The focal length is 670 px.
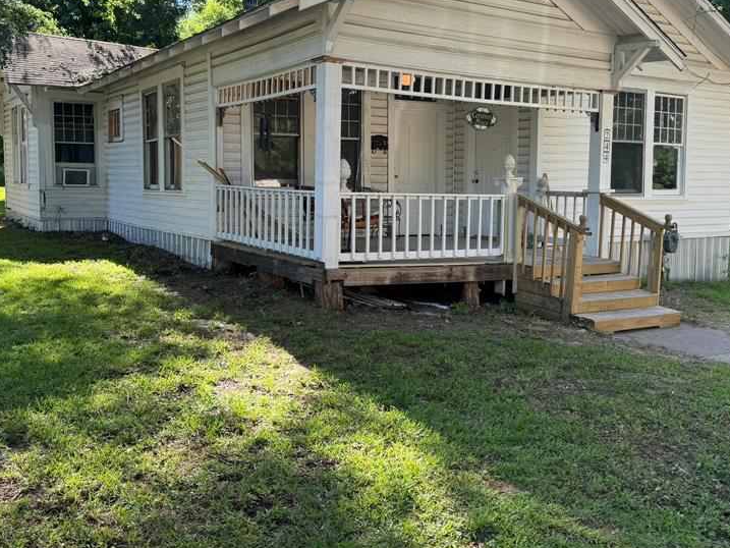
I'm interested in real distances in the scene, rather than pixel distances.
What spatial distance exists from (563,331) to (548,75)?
3.26 metres

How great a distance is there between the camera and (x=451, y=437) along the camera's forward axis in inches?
164

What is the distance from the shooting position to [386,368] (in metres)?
5.44

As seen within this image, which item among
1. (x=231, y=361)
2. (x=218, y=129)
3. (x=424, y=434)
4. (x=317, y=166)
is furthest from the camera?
(x=218, y=129)

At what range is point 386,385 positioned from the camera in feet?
16.6

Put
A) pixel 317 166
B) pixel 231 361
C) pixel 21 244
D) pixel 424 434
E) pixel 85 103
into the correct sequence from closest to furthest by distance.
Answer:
pixel 424 434 → pixel 231 361 → pixel 317 166 → pixel 21 244 → pixel 85 103

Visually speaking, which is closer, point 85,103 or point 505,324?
point 505,324

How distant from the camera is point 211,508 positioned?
10.5 feet

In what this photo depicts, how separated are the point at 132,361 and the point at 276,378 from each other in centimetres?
121

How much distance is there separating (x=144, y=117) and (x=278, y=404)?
863 centimetres

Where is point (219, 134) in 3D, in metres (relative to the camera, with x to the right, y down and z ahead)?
(-2.04, -1.95, 9.19)

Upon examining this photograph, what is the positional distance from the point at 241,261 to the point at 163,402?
14.7 feet

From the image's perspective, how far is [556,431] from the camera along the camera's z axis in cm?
432

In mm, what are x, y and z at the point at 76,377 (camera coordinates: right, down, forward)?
(-2120, 758, 4885)

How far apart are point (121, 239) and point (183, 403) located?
963 cm

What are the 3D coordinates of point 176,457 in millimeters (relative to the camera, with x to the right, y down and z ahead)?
(-1037, 1006, 3699)

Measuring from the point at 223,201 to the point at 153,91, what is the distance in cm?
328

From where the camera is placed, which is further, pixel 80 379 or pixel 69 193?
pixel 69 193

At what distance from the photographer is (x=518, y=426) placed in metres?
4.40

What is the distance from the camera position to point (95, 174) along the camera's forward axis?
562 inches

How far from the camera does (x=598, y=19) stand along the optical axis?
8387 mm

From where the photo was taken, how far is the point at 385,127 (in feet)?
33.6

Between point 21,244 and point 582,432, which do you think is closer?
point 582,432
